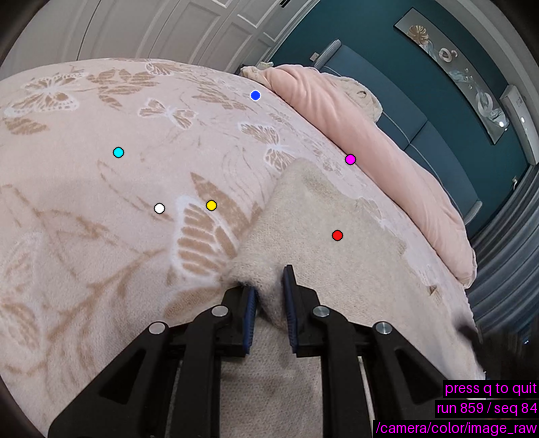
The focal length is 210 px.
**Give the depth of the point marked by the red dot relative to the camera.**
0.213 m

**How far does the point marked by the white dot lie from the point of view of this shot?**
0.104 m

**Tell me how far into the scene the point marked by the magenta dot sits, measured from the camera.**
0.631 m

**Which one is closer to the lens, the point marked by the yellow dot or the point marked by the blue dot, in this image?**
the point marked by the yellow dot

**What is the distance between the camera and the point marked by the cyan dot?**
0.105 m

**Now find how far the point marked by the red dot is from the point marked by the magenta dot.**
0.509 m

